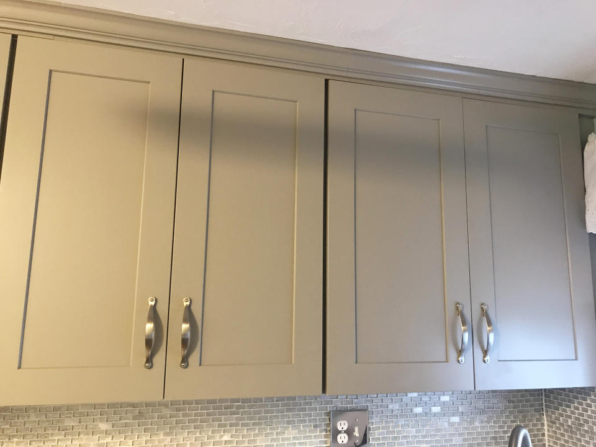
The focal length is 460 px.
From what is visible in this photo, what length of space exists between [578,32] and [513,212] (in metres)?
0.51

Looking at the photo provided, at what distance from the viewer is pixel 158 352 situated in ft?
3.59

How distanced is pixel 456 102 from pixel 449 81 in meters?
0.07

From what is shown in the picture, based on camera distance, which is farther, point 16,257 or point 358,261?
point 358,261

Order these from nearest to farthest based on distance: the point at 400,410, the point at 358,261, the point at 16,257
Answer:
1. the point at 16,257
2. the point at 358,261
3. the point at 400,410

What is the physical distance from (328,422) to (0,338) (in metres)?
0.97

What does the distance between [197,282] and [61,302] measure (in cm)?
31

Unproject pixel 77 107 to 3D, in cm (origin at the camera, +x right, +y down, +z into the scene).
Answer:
(-55, -29, 114)

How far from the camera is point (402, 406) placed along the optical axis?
1538mm

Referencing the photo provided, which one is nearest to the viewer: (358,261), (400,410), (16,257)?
(16,257)

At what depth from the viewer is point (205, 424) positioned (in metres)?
1.40

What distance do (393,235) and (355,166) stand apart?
0.22 meters

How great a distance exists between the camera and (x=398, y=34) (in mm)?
1204

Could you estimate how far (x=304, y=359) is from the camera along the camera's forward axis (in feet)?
3.84

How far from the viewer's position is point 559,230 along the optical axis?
1.41 metres

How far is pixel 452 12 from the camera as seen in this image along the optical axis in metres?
1.11

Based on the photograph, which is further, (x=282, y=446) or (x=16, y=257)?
(x=282, y=446)

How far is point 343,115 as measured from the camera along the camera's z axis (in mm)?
1295

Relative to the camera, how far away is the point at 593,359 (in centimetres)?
137

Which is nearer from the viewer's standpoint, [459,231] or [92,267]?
[92,267]

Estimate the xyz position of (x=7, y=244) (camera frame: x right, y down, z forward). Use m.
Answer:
(-0.67, 0.05, 1.06)

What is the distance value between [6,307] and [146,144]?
495 millimetres

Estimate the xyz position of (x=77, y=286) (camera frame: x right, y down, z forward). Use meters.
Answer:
(-0.52, 0.15, 1.08)
